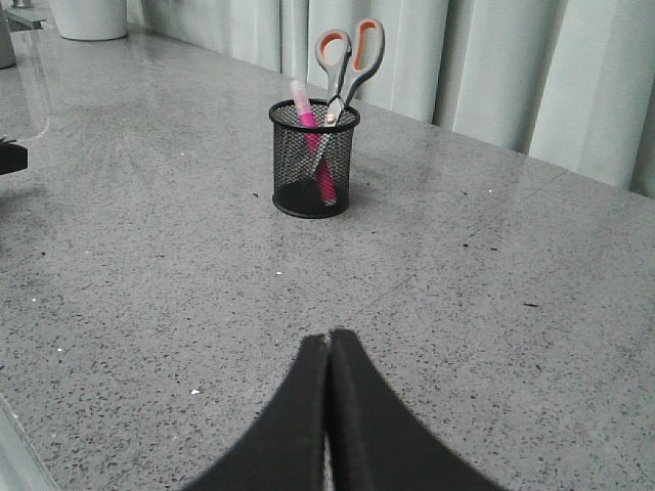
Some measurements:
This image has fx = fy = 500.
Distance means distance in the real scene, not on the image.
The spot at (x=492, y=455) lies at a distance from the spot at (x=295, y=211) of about 29.3 cm.
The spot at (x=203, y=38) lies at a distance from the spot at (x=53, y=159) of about 61.8 cm.
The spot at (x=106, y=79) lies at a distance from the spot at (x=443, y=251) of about 68.5 cm.
